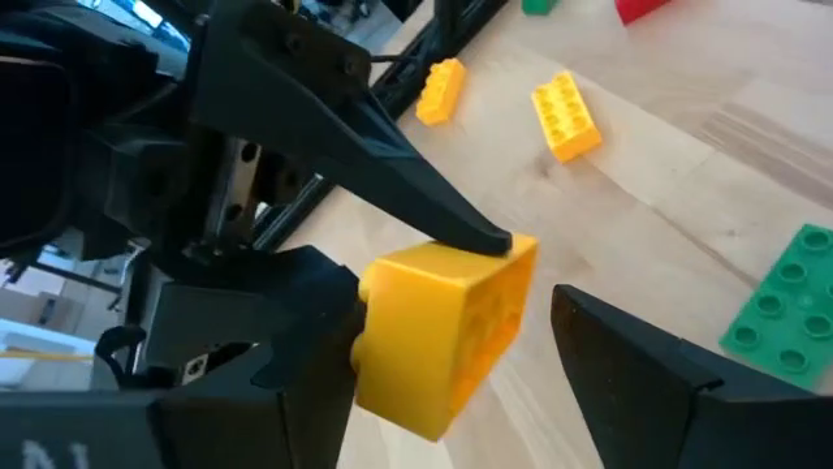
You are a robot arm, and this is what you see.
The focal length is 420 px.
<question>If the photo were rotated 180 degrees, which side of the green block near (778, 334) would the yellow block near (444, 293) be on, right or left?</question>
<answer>right</answer>
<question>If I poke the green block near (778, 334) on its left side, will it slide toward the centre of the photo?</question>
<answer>no</answer>
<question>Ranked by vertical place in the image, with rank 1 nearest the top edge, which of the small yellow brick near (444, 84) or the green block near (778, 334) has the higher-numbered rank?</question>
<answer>the green block</answer>
